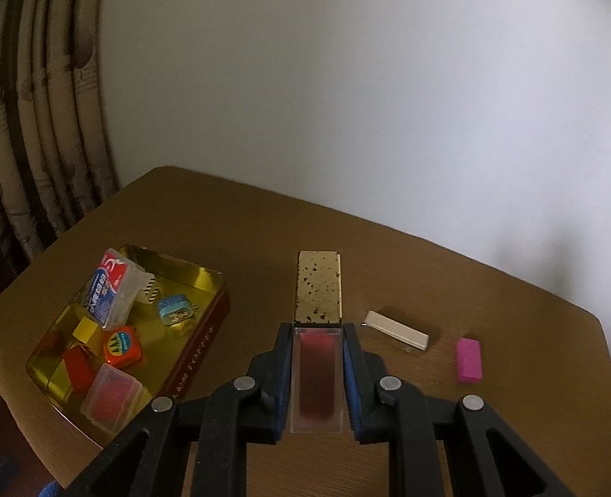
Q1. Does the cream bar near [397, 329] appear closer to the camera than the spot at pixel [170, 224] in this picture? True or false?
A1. true

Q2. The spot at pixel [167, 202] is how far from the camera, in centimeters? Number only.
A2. 50.5

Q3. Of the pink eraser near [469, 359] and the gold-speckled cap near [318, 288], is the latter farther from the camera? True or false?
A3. false

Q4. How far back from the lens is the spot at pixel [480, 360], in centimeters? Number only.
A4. 28.5

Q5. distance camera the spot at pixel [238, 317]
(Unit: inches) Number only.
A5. 13.0

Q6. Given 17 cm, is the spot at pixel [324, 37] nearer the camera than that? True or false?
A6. false

